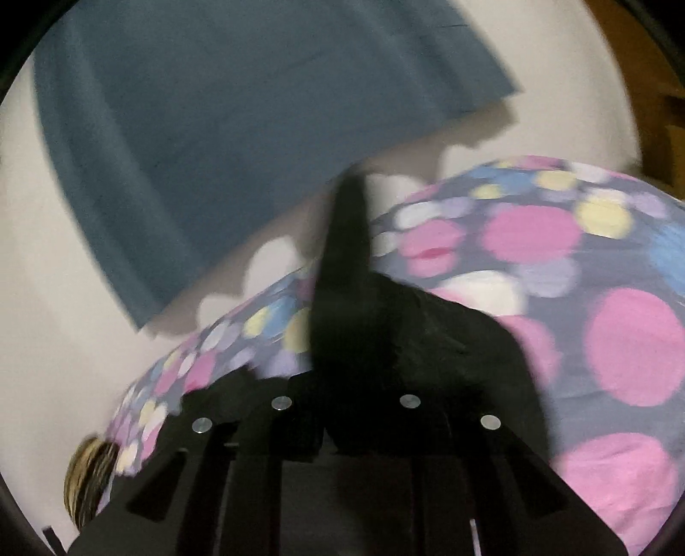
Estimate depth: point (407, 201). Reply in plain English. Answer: It's roughly 0.633 metres from the lens.
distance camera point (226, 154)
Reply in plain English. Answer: Close to 0.513 metres.
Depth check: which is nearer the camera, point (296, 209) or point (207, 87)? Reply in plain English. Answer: Point (207, 87) is closer to the camera.
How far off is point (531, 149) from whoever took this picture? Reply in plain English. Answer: It's 0.673 metres away.
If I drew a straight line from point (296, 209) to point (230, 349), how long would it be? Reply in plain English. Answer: ~0.403 metres
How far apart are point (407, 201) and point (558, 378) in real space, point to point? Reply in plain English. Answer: 0.556 metres
